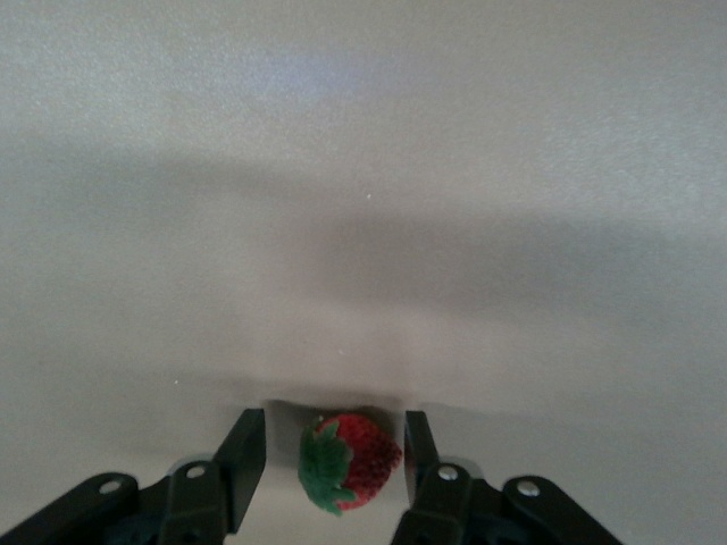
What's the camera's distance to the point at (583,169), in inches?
~6in
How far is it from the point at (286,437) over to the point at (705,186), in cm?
~17cm
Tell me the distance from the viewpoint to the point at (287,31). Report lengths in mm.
~134mm
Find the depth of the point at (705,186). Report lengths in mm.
~145mm
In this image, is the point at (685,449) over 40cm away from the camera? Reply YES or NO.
NO
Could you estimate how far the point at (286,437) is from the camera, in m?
~0.17m
